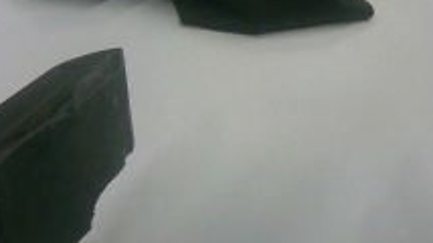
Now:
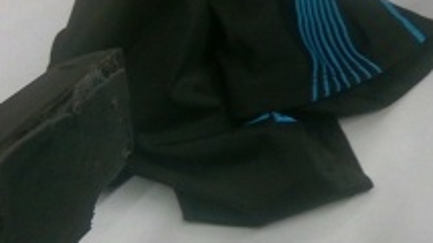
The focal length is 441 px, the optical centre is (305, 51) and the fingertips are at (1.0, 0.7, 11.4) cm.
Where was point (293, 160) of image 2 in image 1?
out of view
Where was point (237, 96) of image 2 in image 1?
out of view
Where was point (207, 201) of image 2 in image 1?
[205, 2]
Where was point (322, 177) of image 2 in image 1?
out of view
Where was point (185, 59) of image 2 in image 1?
out of view
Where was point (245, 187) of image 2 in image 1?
out of view
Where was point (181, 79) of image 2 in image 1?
out of view
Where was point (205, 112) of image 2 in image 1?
out of view
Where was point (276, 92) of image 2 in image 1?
out of view
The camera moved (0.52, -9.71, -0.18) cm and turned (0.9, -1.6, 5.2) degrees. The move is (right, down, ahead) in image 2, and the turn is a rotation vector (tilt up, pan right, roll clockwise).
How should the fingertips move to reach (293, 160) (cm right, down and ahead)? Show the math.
Same point in image 1: out of view, so can't triangulate
Estimated depth ≈ 23.5 cm
Right of the camera = (x - centre x) * depth / focal length = (293 - 305) * 23.5 / 441 = -0.6 cm
Down from the camera = (y - centre y) * depth / focal length = (160 - 51) * 23.5 / 441 = 5.8 cm
From the fingertips = (right, down, depth) - fingertips = (-0.6, 5.8, 23.5) - (1.0, 0.7, 11.4) = (-1.6, 5.1, 12.1) cm
Between the fingers? no
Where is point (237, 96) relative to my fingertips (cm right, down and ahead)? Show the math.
Same point in image 1: out of view, so can't triangulate
Estimated depth ≈ 24.6 cm
Right of the camera = (x - centre x) * depth / focal length = (237 - 305) * 24.6 / 441 = -3.8 cm
Down from the camera = (y - centre y) * depth / focal length = (96 - 51) * 24.6 / 441 = 2.5 cm
From the fingertips = (right, down, depth) - fingertips = (-3.8, 2.5, 24.6) - (1.0, 0.7, 11.4) = (-4.8, 1.8, 13.2) cm
Between the fingers? no
